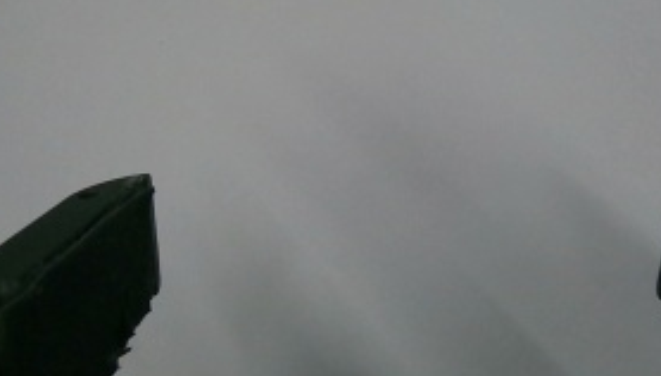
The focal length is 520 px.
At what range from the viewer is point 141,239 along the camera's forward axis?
0.283ft

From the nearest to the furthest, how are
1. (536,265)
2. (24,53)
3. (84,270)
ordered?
(84,270), (536,265), (24,53)

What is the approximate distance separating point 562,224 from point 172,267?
0.355 feet

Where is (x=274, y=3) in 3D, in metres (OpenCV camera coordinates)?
(-0.022, -0.072, 0.199)

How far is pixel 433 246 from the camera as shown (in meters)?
0.141

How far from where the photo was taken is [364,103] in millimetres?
168

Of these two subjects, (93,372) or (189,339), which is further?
(189,339)

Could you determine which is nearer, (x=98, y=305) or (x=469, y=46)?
(x=98, y=305)

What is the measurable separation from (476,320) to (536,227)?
0.103 ft

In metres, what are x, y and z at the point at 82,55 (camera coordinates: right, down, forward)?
(-0.094, -0.050, 0.196)

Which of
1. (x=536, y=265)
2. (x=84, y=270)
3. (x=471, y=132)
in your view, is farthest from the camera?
(x=471, y=132)

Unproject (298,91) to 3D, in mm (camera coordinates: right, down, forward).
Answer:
(-11, -33, 174)

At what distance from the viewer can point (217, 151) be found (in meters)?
0.166

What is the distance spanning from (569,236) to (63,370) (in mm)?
120

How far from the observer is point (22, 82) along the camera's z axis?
0.630ft

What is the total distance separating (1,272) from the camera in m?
0.064

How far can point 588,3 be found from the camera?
18.0 centimetres

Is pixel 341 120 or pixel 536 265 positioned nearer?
pixel 536 265

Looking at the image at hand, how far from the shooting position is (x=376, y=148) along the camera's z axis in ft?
0.521

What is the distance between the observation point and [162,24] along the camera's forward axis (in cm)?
20.0

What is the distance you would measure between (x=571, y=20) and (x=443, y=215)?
9.2 cm

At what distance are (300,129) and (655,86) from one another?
11.5 cm

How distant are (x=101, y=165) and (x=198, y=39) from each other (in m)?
0.060
